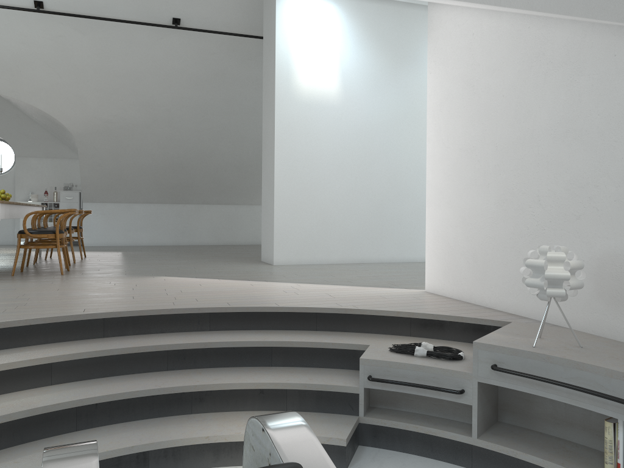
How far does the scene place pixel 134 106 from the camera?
9434mm

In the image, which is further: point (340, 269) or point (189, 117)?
point (189, 117)

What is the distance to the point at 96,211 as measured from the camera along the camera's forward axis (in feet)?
37.2

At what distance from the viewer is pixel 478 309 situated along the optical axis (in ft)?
12.9

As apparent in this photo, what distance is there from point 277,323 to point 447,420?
1393 mm

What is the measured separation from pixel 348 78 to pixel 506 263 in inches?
179

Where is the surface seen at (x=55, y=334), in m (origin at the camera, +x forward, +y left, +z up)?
(3.53, 1.67, -0.76)

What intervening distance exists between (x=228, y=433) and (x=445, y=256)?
2.42m

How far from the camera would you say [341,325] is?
3939 millimetres

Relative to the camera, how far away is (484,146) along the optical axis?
408cm

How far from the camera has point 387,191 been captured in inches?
310

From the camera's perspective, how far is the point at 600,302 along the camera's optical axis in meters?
3.08

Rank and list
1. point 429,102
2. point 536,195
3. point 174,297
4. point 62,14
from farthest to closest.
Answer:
1. point 62,14
2. point 429,102
3. point 174,297
4. point 536,195

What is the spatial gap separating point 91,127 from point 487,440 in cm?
879

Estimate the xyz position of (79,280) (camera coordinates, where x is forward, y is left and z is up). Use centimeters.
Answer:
(544, 234, -63)

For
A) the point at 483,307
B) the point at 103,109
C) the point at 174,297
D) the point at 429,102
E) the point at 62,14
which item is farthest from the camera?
the point at 103,109

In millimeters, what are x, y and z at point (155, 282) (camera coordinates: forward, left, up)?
(5344, 1553, -640)

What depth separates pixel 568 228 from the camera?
3306 mm

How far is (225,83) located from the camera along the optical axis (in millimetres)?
9394

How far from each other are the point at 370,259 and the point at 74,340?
4.85 metres

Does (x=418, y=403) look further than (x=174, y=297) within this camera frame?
No

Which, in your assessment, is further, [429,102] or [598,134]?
[429,102]

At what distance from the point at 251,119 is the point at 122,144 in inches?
96.9
